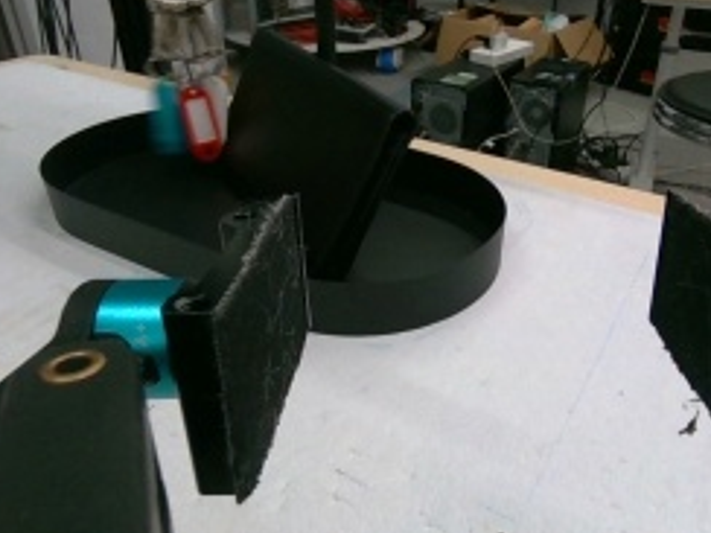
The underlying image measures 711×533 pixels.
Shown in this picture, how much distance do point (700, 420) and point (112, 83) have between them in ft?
1.973

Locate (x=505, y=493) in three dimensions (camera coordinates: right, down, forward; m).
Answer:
(0.052, 0.079, 0.213)

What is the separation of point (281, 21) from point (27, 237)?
266.7 centimetres

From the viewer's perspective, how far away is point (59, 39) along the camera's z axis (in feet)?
4.229

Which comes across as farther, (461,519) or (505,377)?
(505,377)

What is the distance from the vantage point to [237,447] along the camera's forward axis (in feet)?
0.273

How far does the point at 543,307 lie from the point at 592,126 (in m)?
2.203

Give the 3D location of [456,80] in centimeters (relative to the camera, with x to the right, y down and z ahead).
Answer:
(26.4, -48.3, 162.7)

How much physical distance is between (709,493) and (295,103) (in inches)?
11.19

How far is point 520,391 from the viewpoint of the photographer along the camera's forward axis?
0.255 meters

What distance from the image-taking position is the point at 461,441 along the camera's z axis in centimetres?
23.5

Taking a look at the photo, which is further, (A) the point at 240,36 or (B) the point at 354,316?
(A) the point at 240,36

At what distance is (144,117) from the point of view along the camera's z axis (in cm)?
47.1

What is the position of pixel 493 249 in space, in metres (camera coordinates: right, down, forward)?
(0.069, -0.009, 0.307)

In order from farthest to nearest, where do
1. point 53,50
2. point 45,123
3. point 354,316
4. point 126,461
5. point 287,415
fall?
1. point 53,50
2. point 45,123
3. point 354,316
4. point 287,415
5. point 126,461

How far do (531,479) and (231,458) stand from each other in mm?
165

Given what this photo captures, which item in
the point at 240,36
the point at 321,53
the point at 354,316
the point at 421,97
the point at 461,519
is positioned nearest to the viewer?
the point at 461,519

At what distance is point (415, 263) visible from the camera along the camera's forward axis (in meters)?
0.345

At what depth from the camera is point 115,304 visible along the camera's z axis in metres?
0.091

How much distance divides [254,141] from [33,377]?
0.342m

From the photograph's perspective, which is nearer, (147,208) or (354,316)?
(354,316)

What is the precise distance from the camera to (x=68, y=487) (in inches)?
2.29

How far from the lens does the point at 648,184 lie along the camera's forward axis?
5.625 feet
